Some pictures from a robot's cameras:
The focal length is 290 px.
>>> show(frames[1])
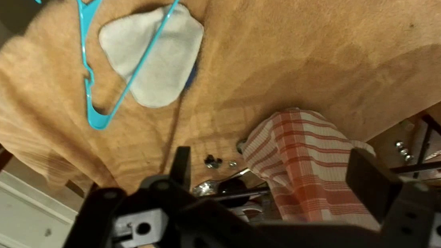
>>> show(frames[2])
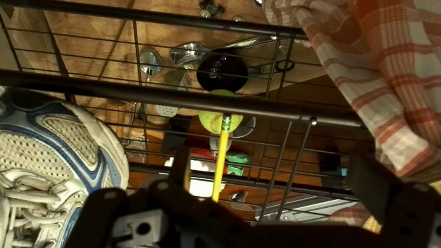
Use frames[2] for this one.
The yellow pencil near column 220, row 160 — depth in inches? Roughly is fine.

11 inches or so.

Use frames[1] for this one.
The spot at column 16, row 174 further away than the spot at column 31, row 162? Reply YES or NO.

YES.

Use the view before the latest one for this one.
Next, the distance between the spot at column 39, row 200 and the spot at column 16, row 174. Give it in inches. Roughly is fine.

I'd say 8 inches.

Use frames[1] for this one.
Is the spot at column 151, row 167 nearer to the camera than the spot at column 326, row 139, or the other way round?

I'd say the spot at column 326, row 139.

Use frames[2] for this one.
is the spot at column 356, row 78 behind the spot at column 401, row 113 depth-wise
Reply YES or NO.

YES.

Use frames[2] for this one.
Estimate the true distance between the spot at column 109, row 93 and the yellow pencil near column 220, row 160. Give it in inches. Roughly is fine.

It comes to 4 inches.

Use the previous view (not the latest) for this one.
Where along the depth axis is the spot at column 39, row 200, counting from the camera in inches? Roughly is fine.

Close to 68 inches.

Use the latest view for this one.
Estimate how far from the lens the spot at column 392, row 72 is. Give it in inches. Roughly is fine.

I'd estimate 9 inches.

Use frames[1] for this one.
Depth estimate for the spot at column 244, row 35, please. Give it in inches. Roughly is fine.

22 inches.

